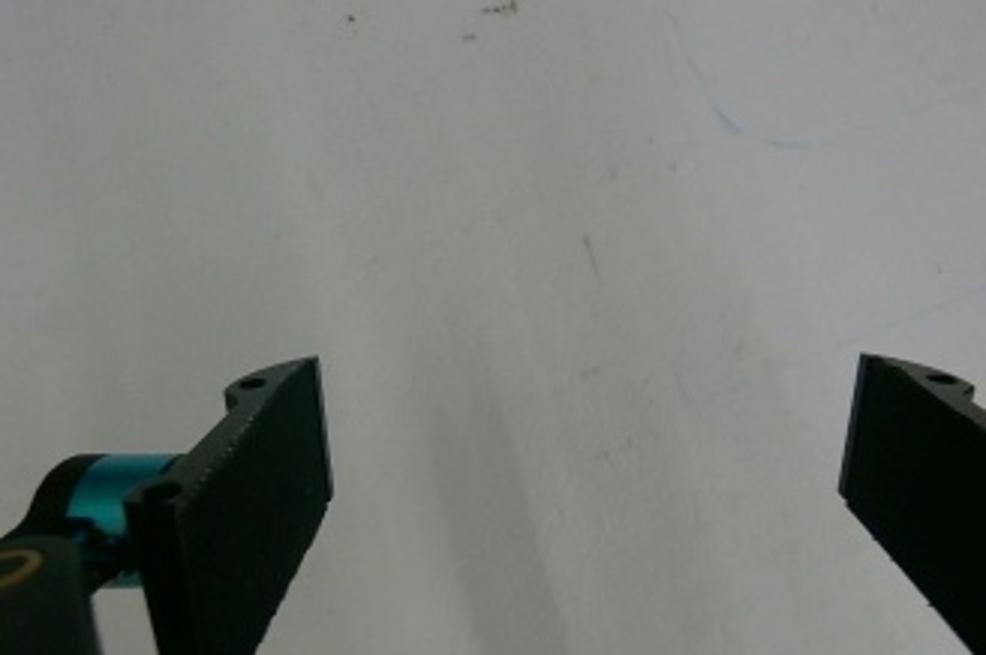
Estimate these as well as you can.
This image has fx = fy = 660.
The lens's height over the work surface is 21.4 centimetres.
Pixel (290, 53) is 0.0 centimetres above the work surface.
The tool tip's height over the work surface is 10.4 centimetres.
